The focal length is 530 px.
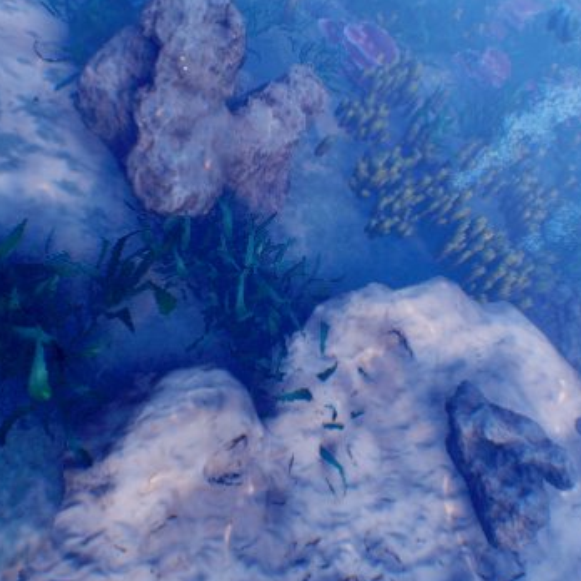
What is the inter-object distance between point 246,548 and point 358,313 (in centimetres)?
287

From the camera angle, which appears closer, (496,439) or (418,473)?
(496,439)

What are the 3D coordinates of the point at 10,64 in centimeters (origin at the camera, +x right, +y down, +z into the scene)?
(-337, -274, 620)

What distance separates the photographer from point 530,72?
1264 centimetres

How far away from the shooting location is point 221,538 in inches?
190

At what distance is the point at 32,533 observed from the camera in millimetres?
4205

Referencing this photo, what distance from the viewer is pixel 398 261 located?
27.2ft

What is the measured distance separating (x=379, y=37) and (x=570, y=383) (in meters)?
6.68

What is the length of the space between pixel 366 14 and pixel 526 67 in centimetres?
453

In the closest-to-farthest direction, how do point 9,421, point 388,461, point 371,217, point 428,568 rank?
point 9,421, point 428,568, point 388,461, point 371,217

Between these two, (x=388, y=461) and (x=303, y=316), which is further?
(x=303, y=316)

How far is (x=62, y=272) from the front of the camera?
15.6 feet

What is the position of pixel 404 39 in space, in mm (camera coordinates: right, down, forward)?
(2554, -5654, 11588)

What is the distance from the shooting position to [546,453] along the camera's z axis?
5860mm

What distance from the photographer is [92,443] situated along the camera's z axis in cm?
464

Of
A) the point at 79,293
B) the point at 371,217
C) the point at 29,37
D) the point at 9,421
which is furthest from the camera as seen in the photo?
the point at 371,217

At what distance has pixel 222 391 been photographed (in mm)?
5072

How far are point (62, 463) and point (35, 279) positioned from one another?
5.08ft

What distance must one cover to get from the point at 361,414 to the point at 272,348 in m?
1.30

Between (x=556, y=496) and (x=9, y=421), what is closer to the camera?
(x=9, y=421)

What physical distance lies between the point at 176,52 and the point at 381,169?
3769mm

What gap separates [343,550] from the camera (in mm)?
5452

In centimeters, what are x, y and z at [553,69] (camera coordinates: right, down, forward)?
(627, -531, 1246)
